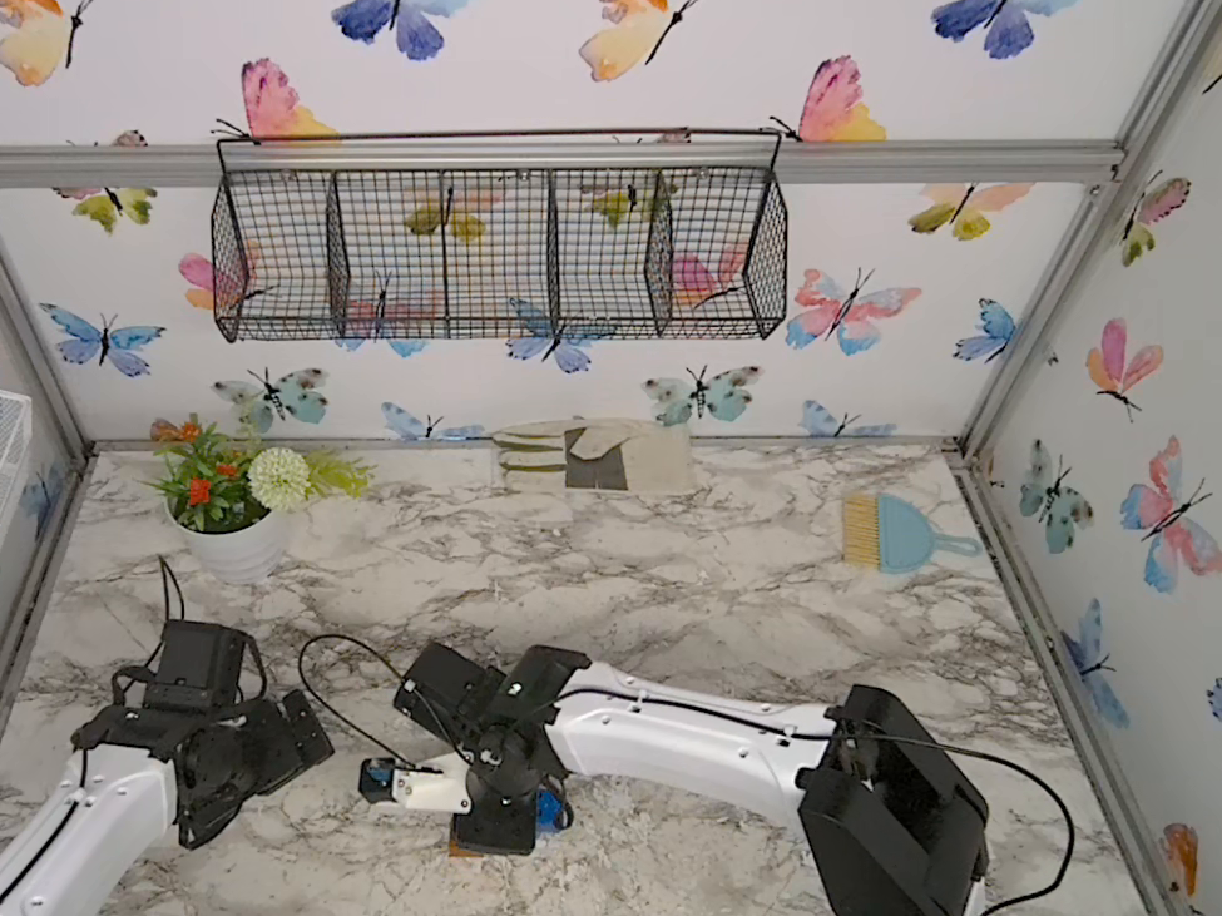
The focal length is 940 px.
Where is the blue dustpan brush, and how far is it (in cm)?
(886, 534), 113.8 cm
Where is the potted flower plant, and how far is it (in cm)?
(227, 499), 98.0 cm
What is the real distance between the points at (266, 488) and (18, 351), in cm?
38.6
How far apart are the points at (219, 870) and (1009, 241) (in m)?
1.055
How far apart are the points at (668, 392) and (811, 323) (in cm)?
19.1
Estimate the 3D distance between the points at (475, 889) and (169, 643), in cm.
37.9
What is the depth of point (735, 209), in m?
0.975
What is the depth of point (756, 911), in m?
0.862
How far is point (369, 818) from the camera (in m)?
0.919
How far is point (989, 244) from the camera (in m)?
1.042
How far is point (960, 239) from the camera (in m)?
1.051
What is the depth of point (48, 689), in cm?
100.7
